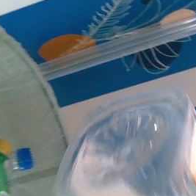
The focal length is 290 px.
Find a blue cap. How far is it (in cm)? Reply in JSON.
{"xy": [23, 158], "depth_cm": 39.5}
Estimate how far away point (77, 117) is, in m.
0.856
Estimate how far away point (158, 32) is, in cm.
83.7
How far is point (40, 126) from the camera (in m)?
0.403
